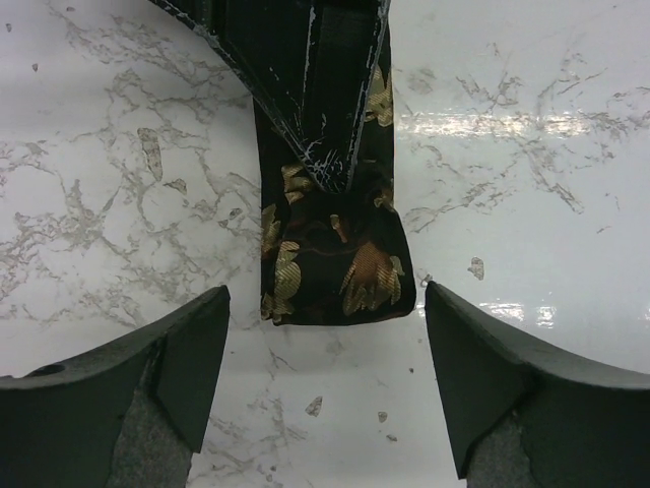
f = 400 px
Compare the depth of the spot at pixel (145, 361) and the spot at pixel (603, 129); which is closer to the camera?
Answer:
Depth-wise, of the spot at pixel (145, 361) and the spot at pixel (603, 129), the nearer is the spot at pixel (145, 361).
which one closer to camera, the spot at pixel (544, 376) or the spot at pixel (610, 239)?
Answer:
Looking at the spot at pixel (544, 376) and the spot at pixel (610, 239), what sits nearer the lens is the spot at pixel (544, 376).
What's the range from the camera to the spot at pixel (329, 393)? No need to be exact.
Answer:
The distance between the camera and the spot at pixel (329, 393) comes out to 20 centimeters.
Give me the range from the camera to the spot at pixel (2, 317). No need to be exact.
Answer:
The spot at pixel (2, 317) lies at roughly 20 centimeters from the camera.
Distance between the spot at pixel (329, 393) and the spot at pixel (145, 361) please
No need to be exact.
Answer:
The real-world distance between the spot at pixel (329, 393) and the spot at pixel (145, 361) is approximately 13 centimeters.
